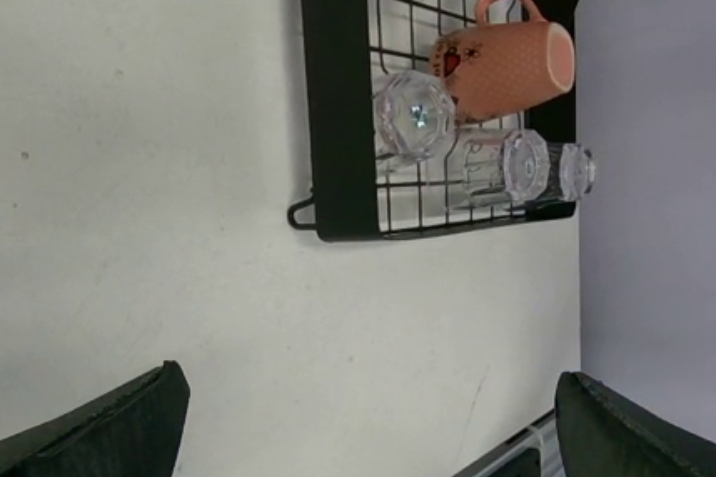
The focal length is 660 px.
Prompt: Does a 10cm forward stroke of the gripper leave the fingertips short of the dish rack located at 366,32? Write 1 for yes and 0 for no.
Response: 1

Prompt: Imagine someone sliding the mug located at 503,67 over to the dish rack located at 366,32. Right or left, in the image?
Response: Left.

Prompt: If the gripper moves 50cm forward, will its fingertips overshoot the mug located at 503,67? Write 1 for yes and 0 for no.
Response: 1

